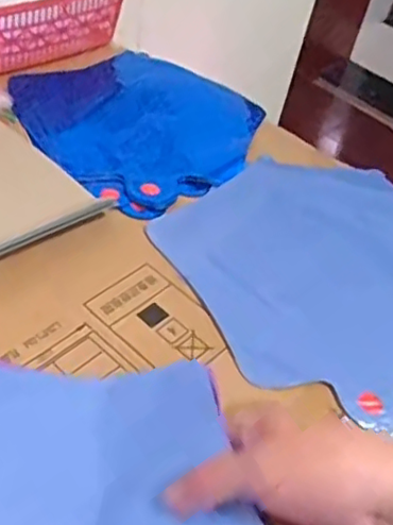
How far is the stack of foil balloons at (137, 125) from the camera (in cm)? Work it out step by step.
Endpoints: (12, 76), (235, 175)
Real size ~ 23.4 cm
Size in pixels = sqrt((235 - 12)**2 + (175 - 76)**2) = 244 px
Focal length ~ 660 px
Distance = focal length * real size / size in pixels = 660 * 23.4 / 244 = 63.3 cm
